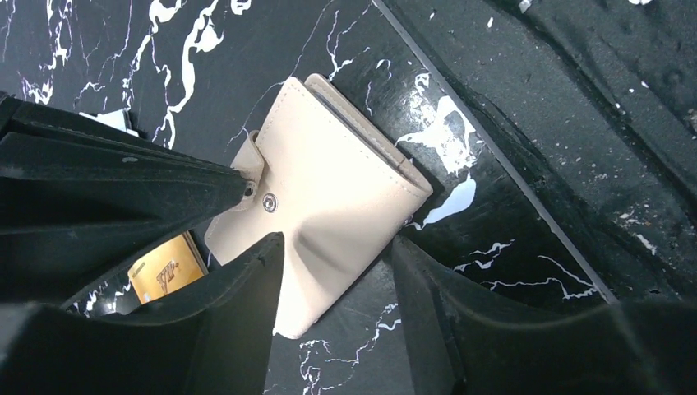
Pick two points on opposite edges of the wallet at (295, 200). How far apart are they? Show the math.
True size ≈ 8.1 cm
Opposite edges: (240, 148), (366, 267)
Size in the image = √((366 - 240)² + (267 - 148)²) = 173 px
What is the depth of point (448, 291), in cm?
8.7
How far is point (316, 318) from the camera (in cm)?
17.0
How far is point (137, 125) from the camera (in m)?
0.244
